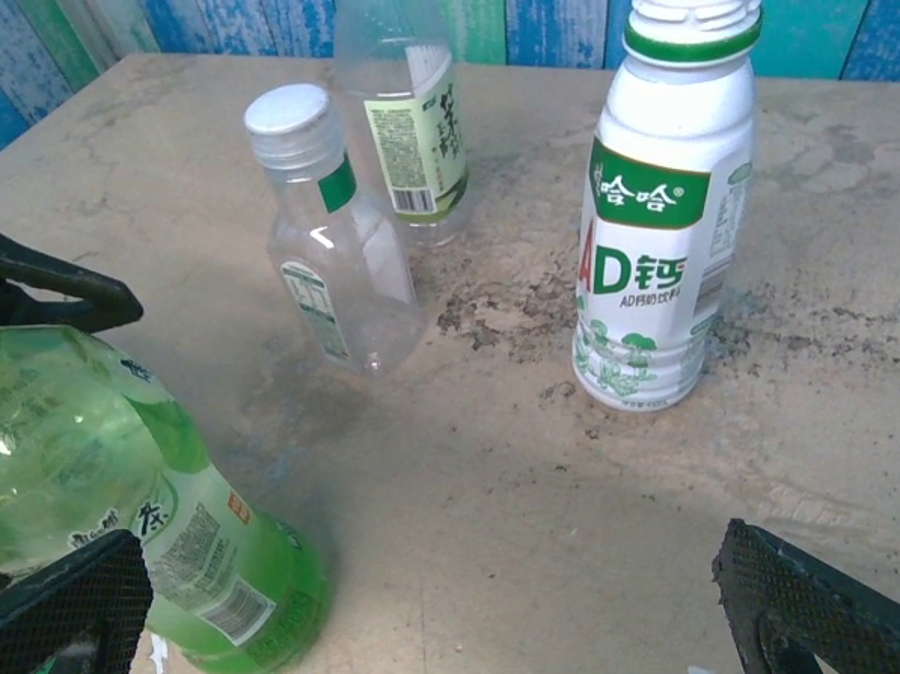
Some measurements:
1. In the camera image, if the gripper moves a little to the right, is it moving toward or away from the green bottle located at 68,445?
away from
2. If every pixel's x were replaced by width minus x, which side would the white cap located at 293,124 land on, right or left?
right
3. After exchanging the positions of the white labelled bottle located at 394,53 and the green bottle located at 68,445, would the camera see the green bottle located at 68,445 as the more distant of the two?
yes
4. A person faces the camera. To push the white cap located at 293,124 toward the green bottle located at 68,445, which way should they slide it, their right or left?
right
